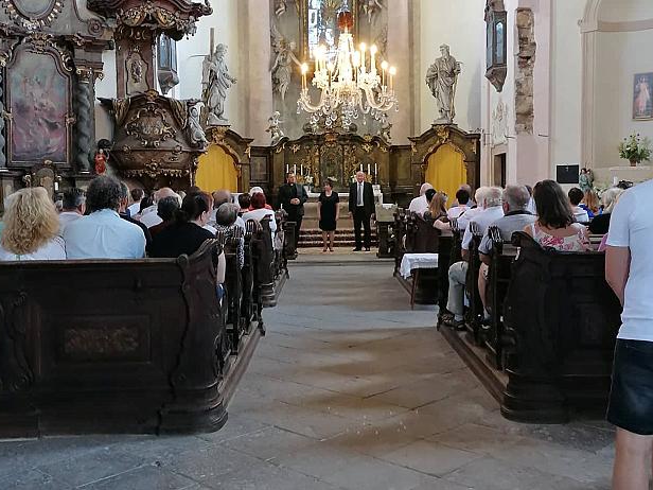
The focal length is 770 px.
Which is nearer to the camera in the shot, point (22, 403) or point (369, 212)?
point (22, 403)

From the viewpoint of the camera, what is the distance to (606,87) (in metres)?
15.2

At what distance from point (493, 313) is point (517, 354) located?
89 cm

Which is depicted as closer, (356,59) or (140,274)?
(140,274)

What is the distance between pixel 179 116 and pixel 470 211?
6937 millimetres

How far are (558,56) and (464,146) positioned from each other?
5578 mm

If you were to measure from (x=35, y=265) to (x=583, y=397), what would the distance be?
3.46 meters

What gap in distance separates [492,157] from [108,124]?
9554mm

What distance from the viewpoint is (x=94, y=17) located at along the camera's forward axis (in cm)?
1292

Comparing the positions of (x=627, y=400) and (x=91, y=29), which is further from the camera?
(x=91, y=29)

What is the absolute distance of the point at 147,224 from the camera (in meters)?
7.99

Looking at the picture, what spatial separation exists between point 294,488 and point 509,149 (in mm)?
13948

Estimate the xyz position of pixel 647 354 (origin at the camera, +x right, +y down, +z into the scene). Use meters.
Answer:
(1.09, 0.37, 2.59)

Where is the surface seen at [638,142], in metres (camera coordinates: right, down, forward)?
(6.01, -1.97, 14.69)

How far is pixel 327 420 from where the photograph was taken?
4912mm

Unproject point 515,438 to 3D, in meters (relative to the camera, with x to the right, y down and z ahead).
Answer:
(1.12, 1.14, 4.52)

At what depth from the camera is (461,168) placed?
20867 millimetres

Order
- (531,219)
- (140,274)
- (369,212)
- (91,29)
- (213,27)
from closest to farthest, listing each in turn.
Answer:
(140,274) < (531,219) < (91,29) < (369,212) < (213,27)

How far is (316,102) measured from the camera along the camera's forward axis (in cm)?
2418

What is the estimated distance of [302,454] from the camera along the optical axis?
14.1 feet

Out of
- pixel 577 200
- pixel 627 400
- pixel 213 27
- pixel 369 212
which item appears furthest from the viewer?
pixel 213 27

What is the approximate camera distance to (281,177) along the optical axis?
2225 centimetres

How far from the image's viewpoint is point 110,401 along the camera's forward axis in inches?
186
